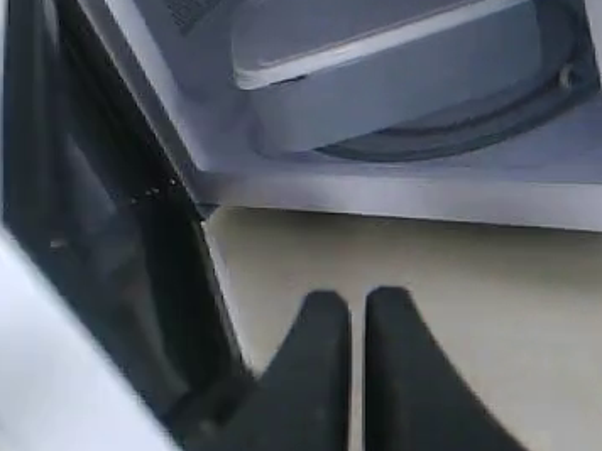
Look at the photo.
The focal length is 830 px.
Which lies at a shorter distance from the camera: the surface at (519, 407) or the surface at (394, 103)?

surface at (519, 407)

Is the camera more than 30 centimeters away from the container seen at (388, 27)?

Yep

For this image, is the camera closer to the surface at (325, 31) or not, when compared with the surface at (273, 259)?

Yep

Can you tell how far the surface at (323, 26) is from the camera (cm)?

48.2

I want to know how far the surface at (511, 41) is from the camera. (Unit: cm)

45.4

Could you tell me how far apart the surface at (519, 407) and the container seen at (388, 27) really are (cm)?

20.8

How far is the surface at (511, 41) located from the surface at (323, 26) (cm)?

11.0

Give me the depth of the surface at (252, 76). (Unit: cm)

46.2

